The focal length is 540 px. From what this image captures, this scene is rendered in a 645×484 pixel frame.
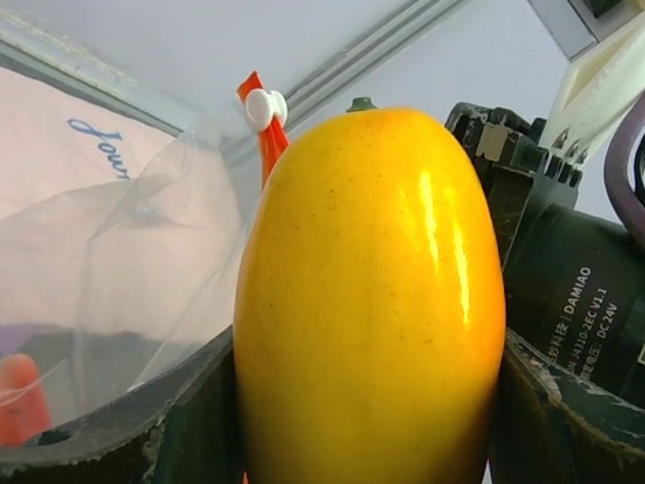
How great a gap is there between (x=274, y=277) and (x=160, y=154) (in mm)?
574

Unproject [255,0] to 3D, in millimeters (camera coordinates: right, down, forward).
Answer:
(-81, -297, 680)

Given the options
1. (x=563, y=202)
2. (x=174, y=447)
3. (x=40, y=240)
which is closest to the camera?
(x=174, y=447)

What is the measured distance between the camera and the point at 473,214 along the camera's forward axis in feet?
0.324

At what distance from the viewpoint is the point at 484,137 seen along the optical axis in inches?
5.32

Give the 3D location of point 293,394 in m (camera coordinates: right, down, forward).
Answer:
(-0.005, 0.027, 0.094)

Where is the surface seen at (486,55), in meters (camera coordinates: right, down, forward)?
(0.223, -0.253, 0.715)

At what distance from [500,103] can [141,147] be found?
448 mm

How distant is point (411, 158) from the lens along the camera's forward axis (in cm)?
9.6

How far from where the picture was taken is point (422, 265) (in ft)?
0.299

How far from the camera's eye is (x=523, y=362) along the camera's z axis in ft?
0.347

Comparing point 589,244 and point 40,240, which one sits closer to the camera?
point 589,244

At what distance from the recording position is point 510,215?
0.137m

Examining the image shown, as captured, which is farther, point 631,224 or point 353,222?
point 631,224

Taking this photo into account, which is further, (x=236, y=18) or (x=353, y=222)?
(x=236, y=18)

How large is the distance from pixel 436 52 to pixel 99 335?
1.871ft

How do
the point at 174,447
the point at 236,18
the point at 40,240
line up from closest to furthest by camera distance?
the point at 174,447 < the point at 40,240 < the point at 236,18

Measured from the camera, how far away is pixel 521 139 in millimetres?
131

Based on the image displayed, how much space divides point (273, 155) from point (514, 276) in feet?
0.339

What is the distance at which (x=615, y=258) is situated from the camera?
13.8 centimetres

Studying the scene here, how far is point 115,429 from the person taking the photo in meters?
0.081

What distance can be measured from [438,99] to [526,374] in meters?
0.689
